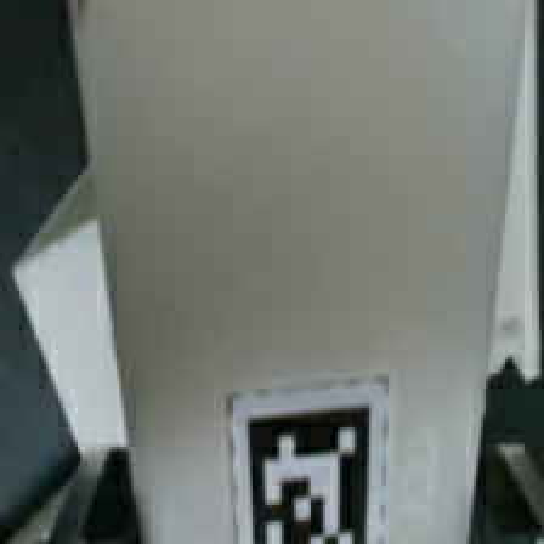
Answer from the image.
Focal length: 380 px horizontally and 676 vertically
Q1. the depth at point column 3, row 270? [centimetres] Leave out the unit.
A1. 23.9

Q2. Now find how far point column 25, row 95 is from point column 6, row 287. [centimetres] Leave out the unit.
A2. 7.2

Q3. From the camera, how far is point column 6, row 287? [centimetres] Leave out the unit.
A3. 24.1

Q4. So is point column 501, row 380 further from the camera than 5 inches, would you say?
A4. Yep

